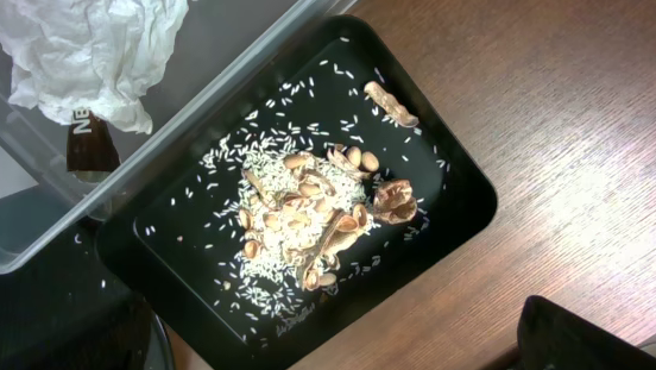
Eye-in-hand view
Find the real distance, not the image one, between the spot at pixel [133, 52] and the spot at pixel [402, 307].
30 cm
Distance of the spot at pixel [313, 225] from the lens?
33 cm
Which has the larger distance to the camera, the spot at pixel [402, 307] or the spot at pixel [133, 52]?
the spot at pixel [402, 307]
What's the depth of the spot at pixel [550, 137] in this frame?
31 cm
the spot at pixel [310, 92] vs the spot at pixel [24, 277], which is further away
the spot at pixel [24, 277]
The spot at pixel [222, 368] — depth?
34 cm
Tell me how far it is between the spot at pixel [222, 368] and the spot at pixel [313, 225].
15 cm
